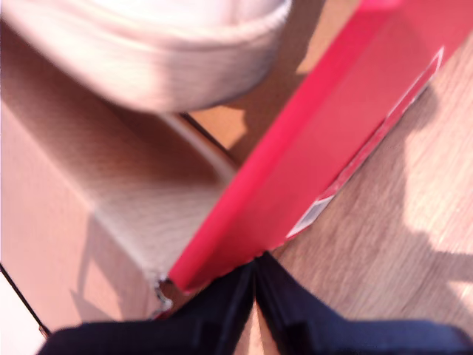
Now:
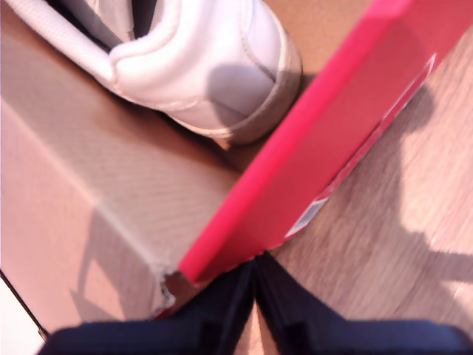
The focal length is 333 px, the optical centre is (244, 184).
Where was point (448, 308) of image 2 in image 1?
[456, 307]
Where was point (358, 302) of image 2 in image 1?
[364, 300]
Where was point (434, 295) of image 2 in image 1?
[441, 294]
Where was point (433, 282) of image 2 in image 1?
[441, 280]
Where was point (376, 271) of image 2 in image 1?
[383, 269]
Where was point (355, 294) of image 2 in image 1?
[362, 292]
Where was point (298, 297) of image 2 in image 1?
on the gripper
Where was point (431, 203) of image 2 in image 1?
[440, 200]
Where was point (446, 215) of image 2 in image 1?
[455, 213]
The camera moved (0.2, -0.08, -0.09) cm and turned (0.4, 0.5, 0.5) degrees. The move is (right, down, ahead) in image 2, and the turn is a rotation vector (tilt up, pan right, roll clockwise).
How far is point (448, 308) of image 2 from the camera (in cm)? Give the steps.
In image 1: (456, 307)
Lens distortion: small
With the camera's turn undone = (456, 307) rotated by (-0.4, -0.5, -0.5) degrees = (454, 307)
Disparity in x = 454 - 448 = 6 px, too small to triangulate
Depth: about 15.7 cm
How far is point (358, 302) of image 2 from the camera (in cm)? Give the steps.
In image 1: (364, 300)
Lens distortion: small
With the camera's turn undone = (364, 300) rotated by (-0.4, -0.5, -0.5) degrees = (362, 301)
Disparity in x = 362 - 358 = 4 px, too small to triangulate
Depth: about 17.4 cm
